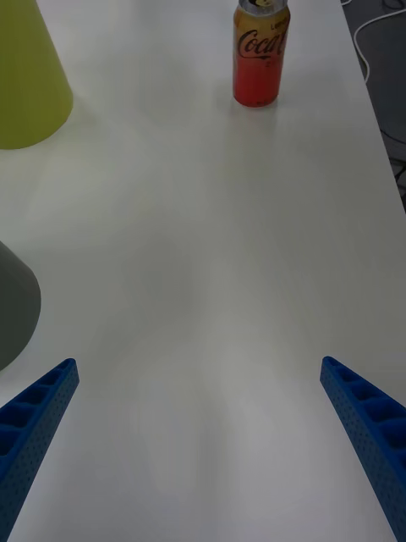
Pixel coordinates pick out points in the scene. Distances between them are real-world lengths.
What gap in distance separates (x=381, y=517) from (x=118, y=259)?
352 mm

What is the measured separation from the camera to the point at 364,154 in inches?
16.16

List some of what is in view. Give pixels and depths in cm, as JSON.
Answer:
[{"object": "gray bin", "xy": [13, 308], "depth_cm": 32.2}, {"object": "green bin", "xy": [26, 73], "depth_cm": 37.8}]

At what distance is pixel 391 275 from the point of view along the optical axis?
352mm

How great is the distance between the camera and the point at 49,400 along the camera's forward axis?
0.137m

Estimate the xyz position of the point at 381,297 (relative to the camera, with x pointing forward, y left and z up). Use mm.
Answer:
(345, -188, -26)

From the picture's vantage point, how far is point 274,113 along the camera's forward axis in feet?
1.466

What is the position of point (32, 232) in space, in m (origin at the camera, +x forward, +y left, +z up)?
(0.417, 0.213, 0.051)

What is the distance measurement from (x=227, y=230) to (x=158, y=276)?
97 millimetres

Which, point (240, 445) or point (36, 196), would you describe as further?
point (36, 196)

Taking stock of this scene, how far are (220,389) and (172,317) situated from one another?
0.294ft

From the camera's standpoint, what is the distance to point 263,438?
0.309 metres

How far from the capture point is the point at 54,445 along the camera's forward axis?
1.071 ft

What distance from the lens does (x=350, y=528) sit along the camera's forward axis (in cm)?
27.9

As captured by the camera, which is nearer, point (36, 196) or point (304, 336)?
point (304, 336)

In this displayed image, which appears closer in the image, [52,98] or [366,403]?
[366,403]

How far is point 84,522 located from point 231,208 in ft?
1.151

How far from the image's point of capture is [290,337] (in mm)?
341
